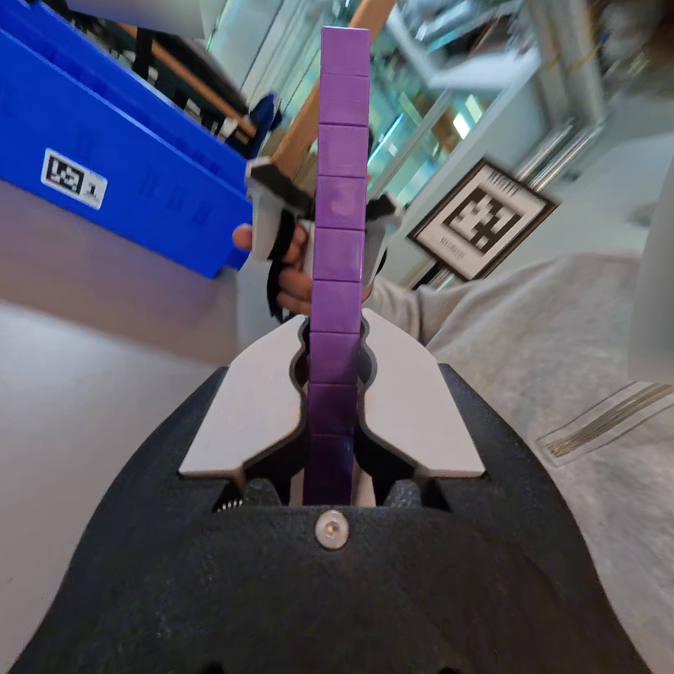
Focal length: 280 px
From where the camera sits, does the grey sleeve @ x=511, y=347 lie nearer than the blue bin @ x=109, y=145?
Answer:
no
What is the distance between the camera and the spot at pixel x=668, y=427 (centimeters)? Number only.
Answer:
20.4
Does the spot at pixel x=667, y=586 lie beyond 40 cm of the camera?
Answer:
no
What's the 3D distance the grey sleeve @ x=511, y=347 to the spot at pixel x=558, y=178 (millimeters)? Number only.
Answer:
3229
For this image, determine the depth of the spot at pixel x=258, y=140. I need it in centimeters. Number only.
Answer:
157.1
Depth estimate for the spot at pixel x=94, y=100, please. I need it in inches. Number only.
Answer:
8.2
